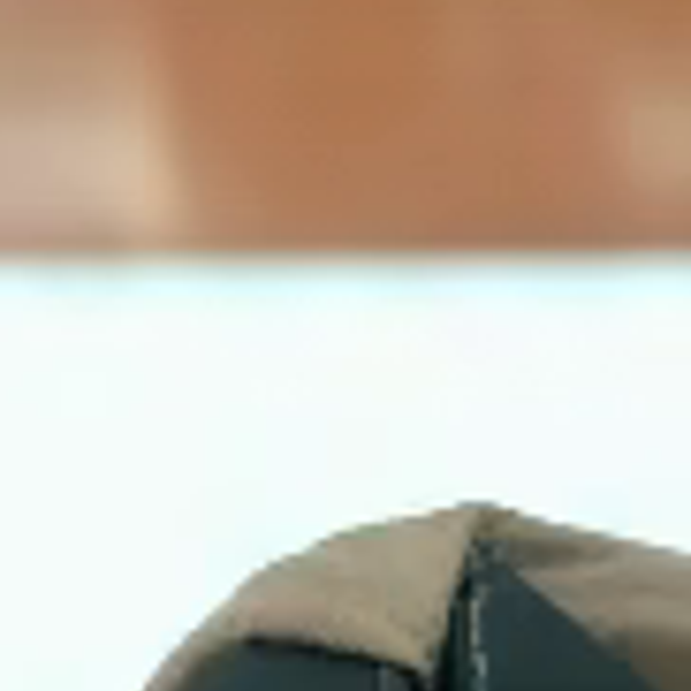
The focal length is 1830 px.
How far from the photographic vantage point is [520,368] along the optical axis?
0.822 m

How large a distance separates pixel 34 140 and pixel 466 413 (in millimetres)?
266

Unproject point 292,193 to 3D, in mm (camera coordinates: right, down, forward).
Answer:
(-26, -74, 888)

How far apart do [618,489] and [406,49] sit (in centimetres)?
26.8

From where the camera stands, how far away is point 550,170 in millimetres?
893

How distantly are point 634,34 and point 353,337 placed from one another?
8.98 inches

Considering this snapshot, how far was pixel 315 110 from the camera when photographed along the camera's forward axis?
2.980 ft

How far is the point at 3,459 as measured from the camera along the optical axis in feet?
2.596

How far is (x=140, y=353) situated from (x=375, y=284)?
113 millimetres

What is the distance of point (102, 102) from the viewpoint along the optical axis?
91.7 cm

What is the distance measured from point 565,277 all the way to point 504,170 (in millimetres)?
71

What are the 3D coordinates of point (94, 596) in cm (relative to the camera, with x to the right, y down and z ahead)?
(-10.1, 10.1, 74.4)

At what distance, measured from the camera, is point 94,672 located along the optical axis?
0.719 m

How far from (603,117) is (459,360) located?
0.546 ft

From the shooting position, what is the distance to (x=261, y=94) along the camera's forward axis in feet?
2.993

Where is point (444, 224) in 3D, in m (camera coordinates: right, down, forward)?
(0.048, -0.058, 0.876)

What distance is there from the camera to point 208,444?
0.795 metres

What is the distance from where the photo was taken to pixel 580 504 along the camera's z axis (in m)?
0.772
